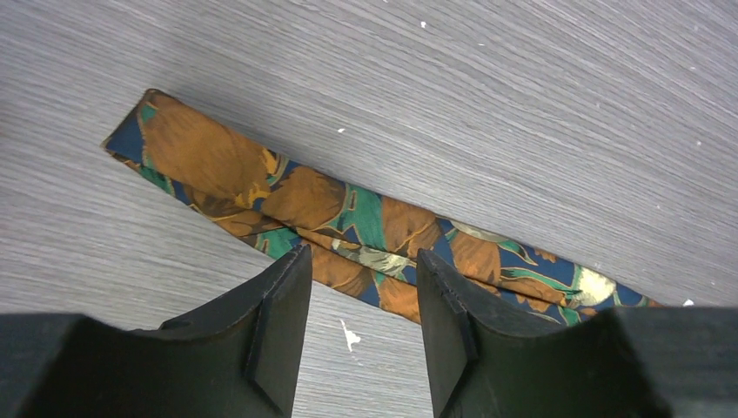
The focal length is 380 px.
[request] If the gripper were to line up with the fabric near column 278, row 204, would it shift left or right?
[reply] Left
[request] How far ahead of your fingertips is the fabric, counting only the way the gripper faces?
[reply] 4.6 cm
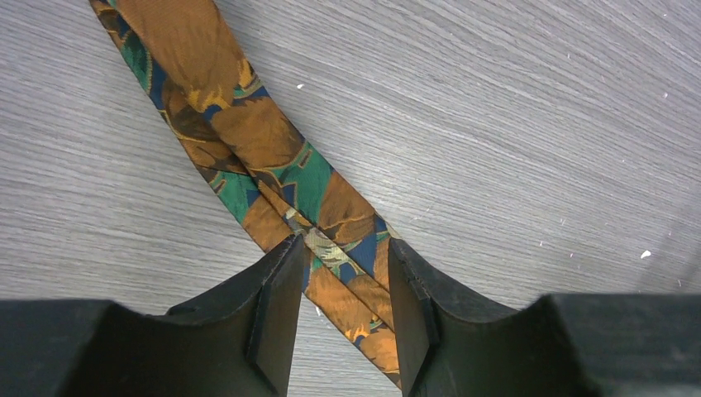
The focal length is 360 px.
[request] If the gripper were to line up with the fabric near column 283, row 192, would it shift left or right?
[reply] Left
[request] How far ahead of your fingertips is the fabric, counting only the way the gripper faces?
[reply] 4.2 cm
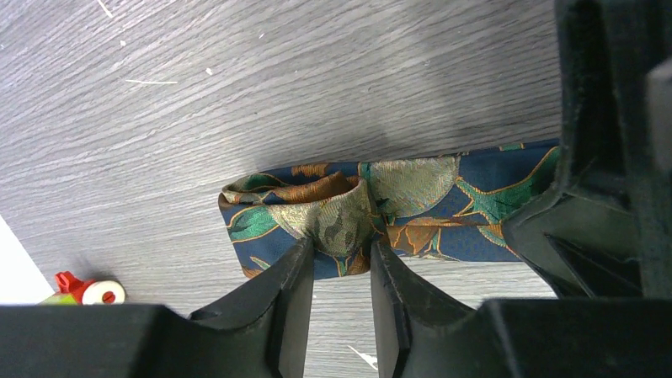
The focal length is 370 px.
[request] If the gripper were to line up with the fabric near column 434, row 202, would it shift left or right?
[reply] Right
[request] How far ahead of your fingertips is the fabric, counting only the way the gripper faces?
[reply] 1.6 cm
